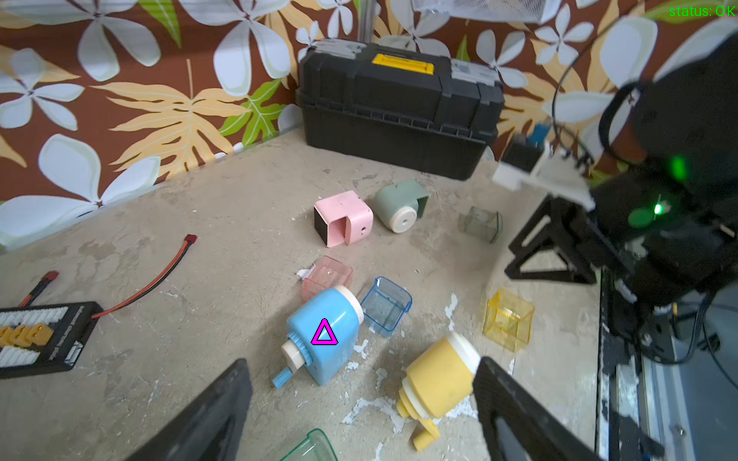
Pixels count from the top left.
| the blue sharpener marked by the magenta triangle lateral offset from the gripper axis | left: 3.9 cm |
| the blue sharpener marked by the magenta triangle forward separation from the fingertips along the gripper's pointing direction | 11.1 cm |
